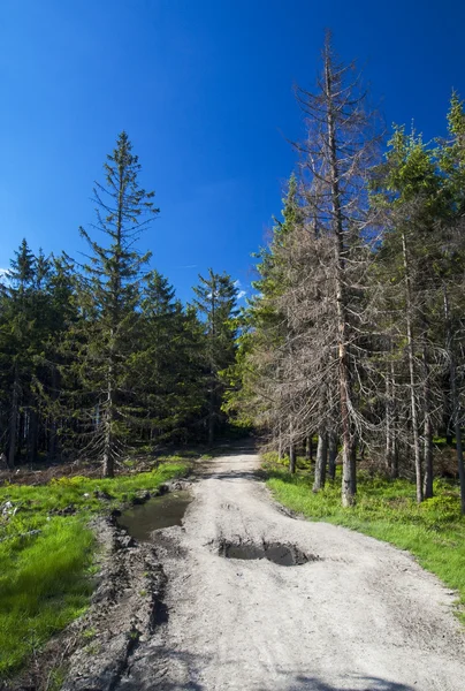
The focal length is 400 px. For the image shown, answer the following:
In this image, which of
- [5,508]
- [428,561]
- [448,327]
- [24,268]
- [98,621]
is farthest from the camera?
[24,268]

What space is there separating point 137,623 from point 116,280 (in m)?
17.2

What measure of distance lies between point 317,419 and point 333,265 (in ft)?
17.1

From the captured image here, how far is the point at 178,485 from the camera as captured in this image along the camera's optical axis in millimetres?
16766

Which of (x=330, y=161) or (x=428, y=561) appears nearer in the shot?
(x=428, y=561)

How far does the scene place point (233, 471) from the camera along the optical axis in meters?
21.2

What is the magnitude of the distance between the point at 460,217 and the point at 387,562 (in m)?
13.3

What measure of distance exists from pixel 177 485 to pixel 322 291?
9.95 meters

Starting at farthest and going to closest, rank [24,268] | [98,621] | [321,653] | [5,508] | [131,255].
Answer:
[24,268], [131,255], [5,508], [98,621], [321,653]

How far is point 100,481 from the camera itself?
1648 centimetres

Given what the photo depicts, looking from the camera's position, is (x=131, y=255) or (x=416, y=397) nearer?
(x=416, y=397)

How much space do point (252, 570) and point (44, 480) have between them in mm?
15330

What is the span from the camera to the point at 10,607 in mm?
5309

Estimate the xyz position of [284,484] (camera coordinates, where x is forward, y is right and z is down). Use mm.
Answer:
(16422, 2166, 5736)

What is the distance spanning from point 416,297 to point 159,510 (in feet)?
38.8

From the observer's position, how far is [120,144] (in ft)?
68.2

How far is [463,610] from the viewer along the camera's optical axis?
529 centimetres

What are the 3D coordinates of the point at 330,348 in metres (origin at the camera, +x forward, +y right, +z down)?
(12.87, 3.19, 0.09)

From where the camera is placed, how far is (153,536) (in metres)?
9.62

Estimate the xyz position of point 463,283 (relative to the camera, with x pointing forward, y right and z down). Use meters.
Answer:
(14.02, 8.15, -2.17)

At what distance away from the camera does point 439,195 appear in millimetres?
15375

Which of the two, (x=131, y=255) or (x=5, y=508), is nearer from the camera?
(x=5, y=508)

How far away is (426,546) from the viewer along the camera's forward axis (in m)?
8.02
